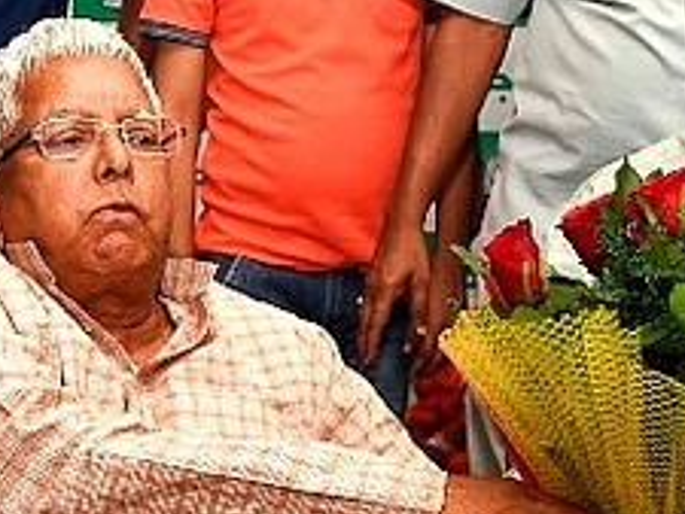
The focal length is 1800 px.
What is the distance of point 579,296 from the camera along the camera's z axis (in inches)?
50.5

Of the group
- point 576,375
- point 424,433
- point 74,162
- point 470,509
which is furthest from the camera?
point 424,433

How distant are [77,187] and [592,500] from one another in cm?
74

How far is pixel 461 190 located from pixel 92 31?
3.52 ft

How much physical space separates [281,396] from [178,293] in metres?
0.17

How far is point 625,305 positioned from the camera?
1275 mm

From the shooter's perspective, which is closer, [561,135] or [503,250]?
[503,250]

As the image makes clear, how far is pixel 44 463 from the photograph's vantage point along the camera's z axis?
1.55m

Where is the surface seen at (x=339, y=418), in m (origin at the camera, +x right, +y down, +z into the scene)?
(0.00, 0.17, 1.92)

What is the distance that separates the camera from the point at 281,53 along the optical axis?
9.38ft

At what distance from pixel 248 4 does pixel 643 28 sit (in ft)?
2.17

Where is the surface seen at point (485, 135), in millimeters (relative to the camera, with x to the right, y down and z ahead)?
(339, -289, 4264)

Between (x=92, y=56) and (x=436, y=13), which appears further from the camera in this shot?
(x=436, y=13)

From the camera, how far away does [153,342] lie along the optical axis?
193cm

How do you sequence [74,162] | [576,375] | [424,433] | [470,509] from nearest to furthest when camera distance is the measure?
1. [576,375]
2. [470,509]
3. [74,162]
4. [424,433]

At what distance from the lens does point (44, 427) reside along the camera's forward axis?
1568 millimetres

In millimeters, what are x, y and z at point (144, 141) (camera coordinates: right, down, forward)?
(-206, -122, 1925)

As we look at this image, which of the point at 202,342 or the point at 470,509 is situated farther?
the point at 202,342

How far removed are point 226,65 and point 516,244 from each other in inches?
63.3

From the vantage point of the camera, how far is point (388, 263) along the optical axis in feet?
8.86

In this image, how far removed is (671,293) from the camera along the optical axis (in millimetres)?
1238

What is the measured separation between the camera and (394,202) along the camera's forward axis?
2.68 m

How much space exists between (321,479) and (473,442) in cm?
72
